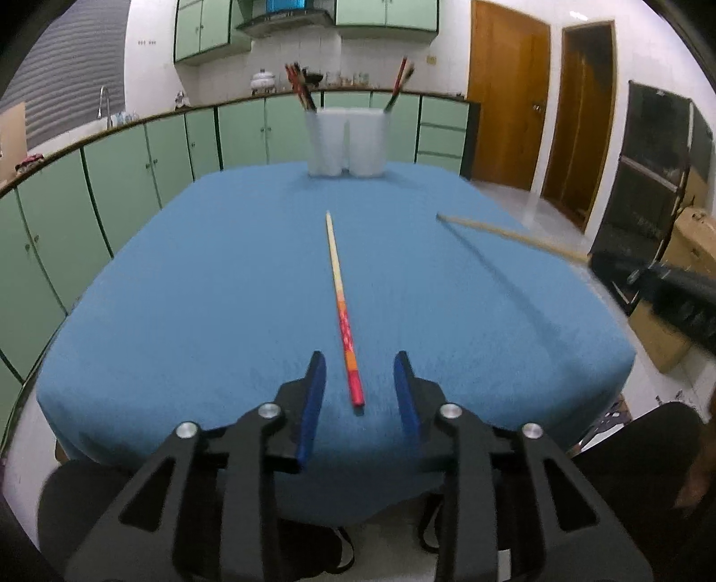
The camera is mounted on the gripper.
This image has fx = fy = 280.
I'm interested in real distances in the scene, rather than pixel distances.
How far off is point 469,161 from point 338,249? Tell me briefly.
Estimated: 2117 millimeters.
What distance is point 419,436 from the camera at? Answer in a sentence.
The camera is 70 millimeters from point 419,436.
For my depth test, please say which of point 253,87 and point 417,284 is the farther object. Answer in a sentence.
I think point 253,87.
In this picture, how far from the camera is point 338,249? Tell me briefly.
Depth: 259 millimeters.
